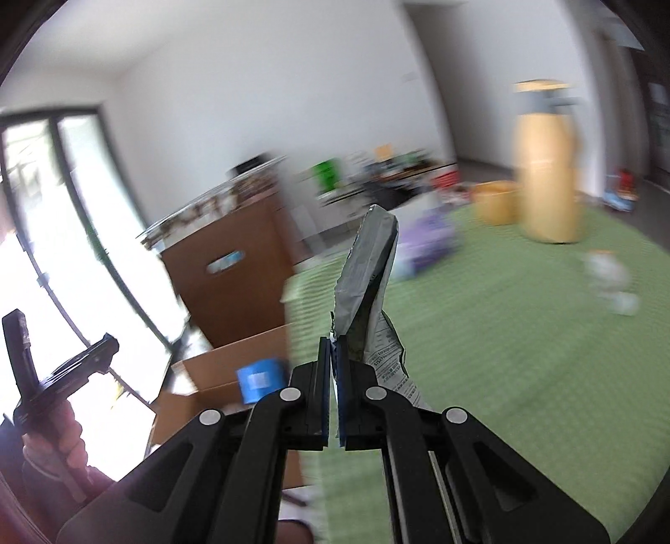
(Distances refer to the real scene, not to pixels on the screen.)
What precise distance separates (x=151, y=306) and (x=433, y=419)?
7.474 ft

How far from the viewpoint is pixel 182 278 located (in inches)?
25.83

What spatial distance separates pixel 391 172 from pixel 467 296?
6.323 feet

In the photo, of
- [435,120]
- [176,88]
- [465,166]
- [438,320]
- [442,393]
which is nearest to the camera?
[442,393]

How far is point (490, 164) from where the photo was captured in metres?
2.964

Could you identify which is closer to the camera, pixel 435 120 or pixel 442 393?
pixel 442 393

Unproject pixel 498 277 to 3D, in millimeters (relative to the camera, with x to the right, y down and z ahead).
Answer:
(275, 1, 370)

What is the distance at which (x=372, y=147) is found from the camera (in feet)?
7.428

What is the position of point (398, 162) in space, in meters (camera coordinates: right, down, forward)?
(0.568, -1.002, 2.064)

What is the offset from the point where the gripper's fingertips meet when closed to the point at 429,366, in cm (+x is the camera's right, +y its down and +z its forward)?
(11.9, 7.6, 16.7)

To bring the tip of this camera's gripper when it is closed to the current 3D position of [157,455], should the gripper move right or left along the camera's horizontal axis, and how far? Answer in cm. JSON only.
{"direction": "left", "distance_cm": 5.2}

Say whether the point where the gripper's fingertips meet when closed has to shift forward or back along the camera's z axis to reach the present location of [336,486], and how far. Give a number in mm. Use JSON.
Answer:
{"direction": "forward", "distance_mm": 77}

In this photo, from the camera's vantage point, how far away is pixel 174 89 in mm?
1571

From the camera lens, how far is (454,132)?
10.690ft

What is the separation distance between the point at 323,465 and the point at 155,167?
270.7 centimetres

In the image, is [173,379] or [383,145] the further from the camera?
[383,145]

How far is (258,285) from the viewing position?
2.296 feet

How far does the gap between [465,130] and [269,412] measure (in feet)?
13.885

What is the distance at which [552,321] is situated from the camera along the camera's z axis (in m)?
0.259

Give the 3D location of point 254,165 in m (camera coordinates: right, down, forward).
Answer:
(-0.708, -0.993, 2.072)

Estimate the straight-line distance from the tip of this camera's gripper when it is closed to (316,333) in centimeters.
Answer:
29.4

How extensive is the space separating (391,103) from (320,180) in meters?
1.086

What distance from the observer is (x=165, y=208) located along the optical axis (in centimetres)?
210.9

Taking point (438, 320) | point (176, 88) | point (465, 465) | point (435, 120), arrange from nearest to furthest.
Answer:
1. point (465, 465)
2. point (438, 320)
3. point (176, 88)
4. point (435, 120)

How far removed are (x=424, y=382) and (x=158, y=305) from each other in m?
2.228

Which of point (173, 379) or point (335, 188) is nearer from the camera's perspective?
point (173, 379)

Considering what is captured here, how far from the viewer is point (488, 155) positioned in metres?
2.905
